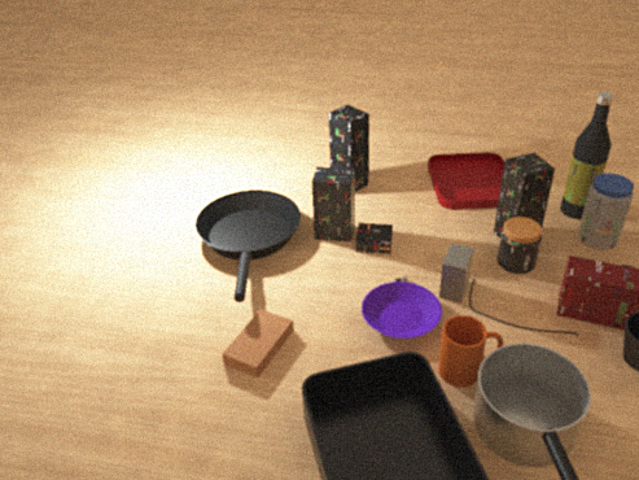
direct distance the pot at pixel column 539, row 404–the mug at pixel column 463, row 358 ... 15.2 centimeters
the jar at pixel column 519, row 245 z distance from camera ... 124.3 centimeters
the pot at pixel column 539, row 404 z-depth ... 102.8 centimeters
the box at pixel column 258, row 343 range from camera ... 113.4 centimeters
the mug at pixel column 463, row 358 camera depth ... 102.4 centimeters
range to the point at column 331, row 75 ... 215.3 centimeters
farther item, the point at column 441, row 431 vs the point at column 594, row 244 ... The point at column 594, row 244
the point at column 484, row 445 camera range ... 97.7 centimeters
